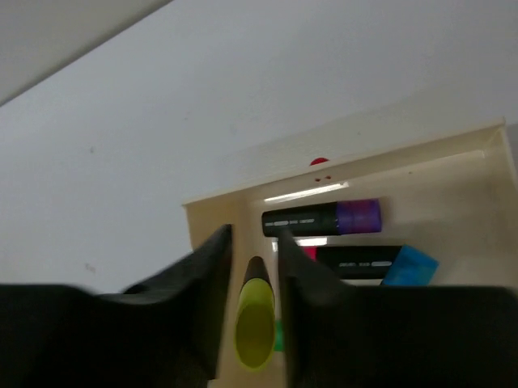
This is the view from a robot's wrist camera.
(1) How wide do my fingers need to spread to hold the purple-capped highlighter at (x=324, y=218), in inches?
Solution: 1.0 inches.
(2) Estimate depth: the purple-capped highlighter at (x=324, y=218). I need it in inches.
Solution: 10.3 inches.
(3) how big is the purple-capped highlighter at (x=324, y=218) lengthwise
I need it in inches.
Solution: 4.0 inches.
